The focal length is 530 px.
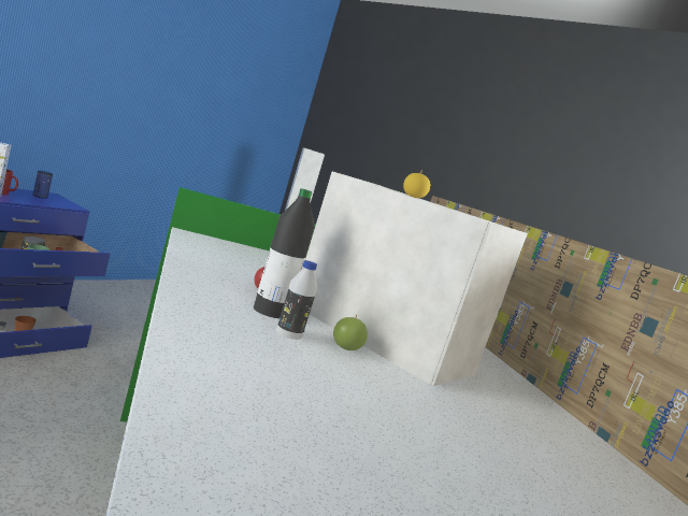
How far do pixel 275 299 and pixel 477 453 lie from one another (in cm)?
57.6

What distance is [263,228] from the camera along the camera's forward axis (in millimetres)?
1994

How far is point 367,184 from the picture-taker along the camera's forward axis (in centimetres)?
128.0

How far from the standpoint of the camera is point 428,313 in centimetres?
115.2

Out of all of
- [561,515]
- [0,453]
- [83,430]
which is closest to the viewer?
[561,515]

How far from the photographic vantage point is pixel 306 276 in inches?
44.82

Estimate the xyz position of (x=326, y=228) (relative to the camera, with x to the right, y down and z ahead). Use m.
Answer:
(-0.046, -0.076, 1.354)

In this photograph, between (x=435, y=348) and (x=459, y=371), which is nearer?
(x=435, y=348)

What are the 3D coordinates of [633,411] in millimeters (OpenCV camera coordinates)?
(597, 316, 1082)

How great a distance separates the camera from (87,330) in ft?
8.135

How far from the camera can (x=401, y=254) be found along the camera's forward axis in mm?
1205

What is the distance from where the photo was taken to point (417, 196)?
50.36 inches

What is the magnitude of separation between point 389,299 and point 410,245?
13.4 centimetres

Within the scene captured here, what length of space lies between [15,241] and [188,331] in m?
1.823

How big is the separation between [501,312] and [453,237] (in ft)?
1.764

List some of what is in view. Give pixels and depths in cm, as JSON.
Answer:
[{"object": "bottle", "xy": [285, 255], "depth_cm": 122.6}]

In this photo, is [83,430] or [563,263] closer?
[563,263]

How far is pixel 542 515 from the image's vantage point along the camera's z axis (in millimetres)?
757
